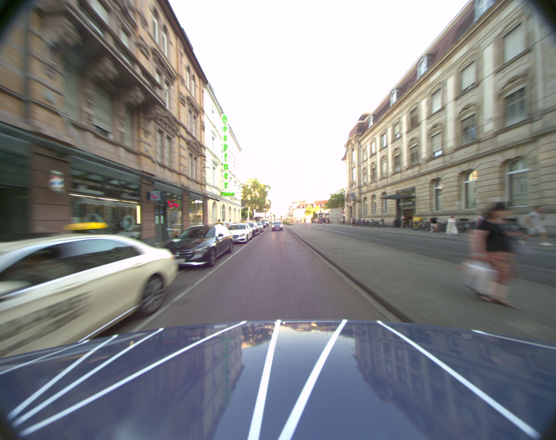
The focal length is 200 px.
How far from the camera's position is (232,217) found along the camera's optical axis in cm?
3103

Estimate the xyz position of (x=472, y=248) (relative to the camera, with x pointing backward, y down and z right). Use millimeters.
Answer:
(-2945, 391, 2911)

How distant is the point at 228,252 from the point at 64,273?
7.41 metres

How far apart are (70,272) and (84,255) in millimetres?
291

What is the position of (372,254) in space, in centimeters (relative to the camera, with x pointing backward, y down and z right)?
(-776, 128, 373)

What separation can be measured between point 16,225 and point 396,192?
3294cm

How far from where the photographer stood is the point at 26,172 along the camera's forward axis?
5.47 m

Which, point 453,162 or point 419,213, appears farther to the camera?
point 419,213

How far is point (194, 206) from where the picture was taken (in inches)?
649

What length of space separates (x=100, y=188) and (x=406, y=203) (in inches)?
1183

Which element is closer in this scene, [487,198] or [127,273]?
[127,273]

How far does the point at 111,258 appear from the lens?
9.45 ft

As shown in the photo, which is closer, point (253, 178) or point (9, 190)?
point (9, 190)

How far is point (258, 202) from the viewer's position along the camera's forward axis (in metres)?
63.8

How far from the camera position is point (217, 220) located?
2339 centimetres

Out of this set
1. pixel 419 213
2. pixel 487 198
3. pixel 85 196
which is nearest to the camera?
pixel 85 196

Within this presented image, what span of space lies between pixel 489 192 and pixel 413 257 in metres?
15.0

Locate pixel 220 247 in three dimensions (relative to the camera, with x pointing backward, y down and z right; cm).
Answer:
(-809, 104, -244)

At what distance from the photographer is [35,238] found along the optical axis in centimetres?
564

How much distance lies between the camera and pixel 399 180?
2656cm

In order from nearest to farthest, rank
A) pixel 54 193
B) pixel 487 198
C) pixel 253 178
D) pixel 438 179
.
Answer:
pixel 54 193, pixel 487 198, pixel 438 179, pixel 253 178

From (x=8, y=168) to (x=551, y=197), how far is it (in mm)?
24087

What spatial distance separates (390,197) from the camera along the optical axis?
2570 cm
